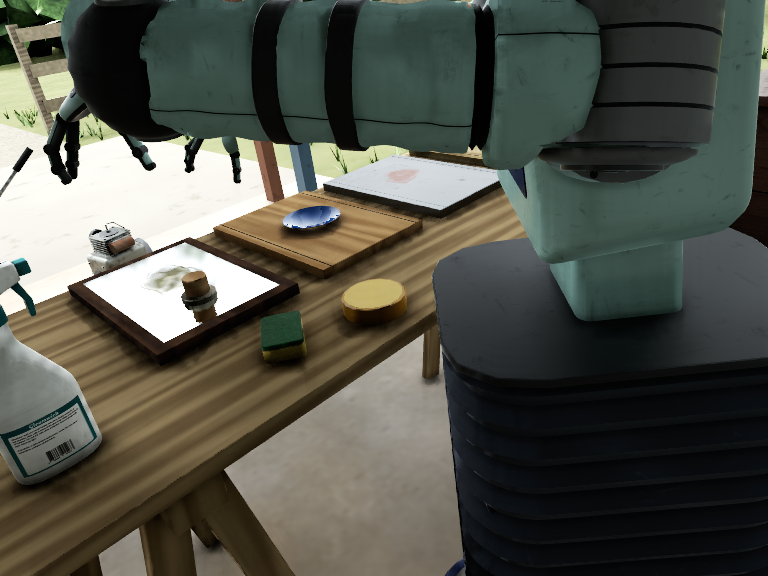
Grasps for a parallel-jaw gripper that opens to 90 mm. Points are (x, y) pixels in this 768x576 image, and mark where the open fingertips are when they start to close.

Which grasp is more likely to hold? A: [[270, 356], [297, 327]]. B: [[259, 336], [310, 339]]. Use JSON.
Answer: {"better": "B", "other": "too_narrow"}

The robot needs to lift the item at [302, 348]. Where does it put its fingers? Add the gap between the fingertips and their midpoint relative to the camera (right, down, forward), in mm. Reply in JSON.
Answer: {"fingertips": [[258, 346], [310, 335]], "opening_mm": 84, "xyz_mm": [-158, 85, 940]}

